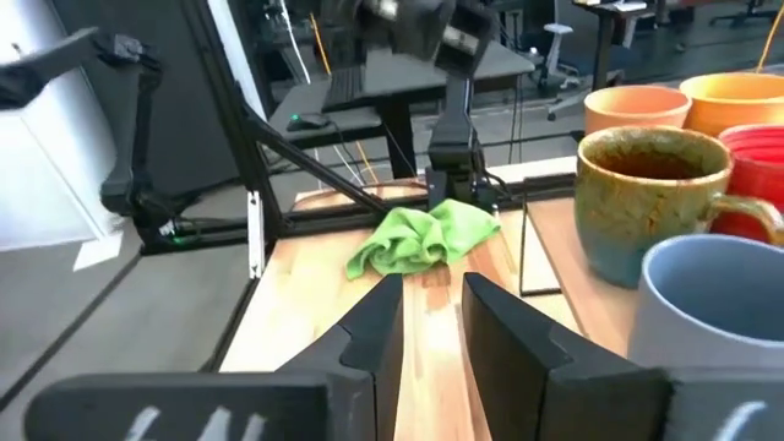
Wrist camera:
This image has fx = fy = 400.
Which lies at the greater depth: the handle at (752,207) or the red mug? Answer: the red mug
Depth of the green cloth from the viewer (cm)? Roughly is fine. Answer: 67 cm
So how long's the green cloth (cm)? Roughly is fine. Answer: 25 cm
